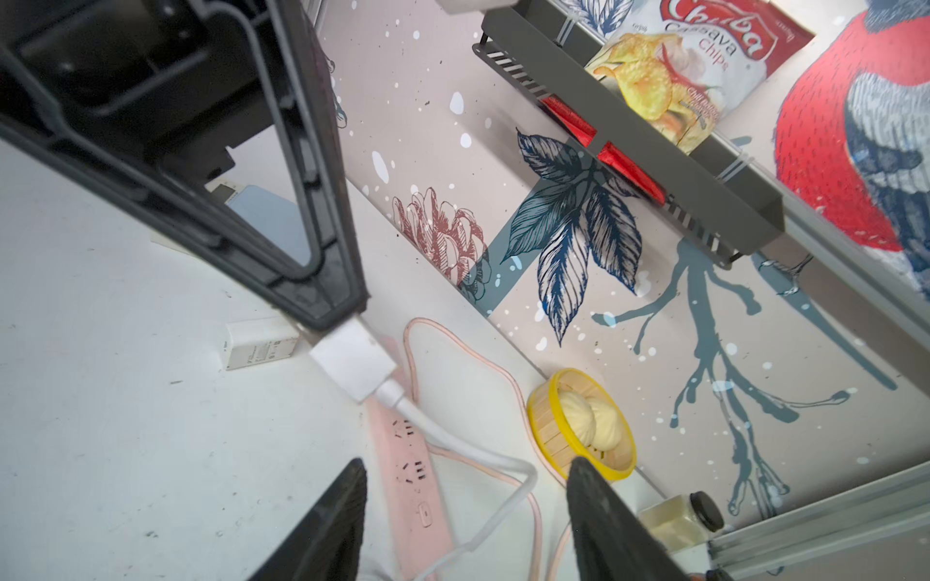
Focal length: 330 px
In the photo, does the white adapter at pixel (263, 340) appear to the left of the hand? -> Yes
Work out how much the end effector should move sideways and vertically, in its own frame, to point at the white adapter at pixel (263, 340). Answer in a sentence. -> The sideways and vertical offset from the gripper's axis to the white adapter at pixel (263, 340) is 20.0 centimeters left and 9.6 centimeters down.
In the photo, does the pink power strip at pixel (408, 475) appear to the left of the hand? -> Yes
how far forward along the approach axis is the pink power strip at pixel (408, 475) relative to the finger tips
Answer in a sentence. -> Counting only the direction the gripper points, the pink power strip at pixel (408, 475) is ahead of the jaw tips by 14.7 centimeters.
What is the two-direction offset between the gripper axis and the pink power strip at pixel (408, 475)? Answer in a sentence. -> Aligning the claw with the pink power strip at pixel (408, 475) in the gripper's own frame takes 5.9 centimeters left and 21.0 centimeters down.
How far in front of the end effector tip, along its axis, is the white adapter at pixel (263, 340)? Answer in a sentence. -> Counting only the direction the gripper points, the white adapter at pixel (263, 340) is ahead of the jaw tips by 19.7 centimeters.
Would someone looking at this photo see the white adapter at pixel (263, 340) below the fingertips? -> No.
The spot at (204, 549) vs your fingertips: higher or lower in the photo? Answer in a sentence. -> The spot at (204, 549) is lower in the photo.
